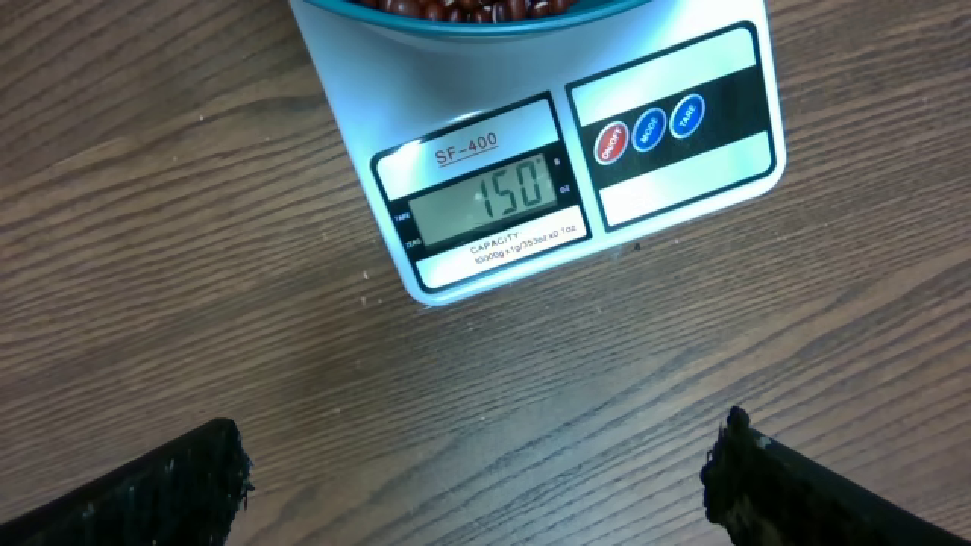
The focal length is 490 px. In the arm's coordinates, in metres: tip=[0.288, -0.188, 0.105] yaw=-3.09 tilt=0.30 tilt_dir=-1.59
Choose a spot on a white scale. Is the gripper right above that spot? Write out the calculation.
White scale: pixel (609, 167)
Spot straight below the gripper: (480, 311)
Offset right in the picture ≈ 0.047 m
Offset up in the picture ≈ 0.059 m
Picture right, in the arm's axes = (cos(yaw), sin(yaw)) = (cos(-3.09), sin(-3.09)) = (-0.999, -0.052)
Picture up, in the arm's axes = (-sin(yaw), cos(yaw)) = (0.052, -0.999)
Move = offset right × picture right + offset up × picture up = 0.047 × (-0.999, -0.052) + 0.059 × (0.052, -0.999) = (-0.044, -0.061) m
Target = tip + move = (0.288, -0.188) + (-0.044, -0.061) = (0.244, -0.249) m
Length of the move = √((-0.044)² + (-0.061)²) = 0.075 m
Lined up (within 0.02 m)? 0.075 ≥ 0.02, so no
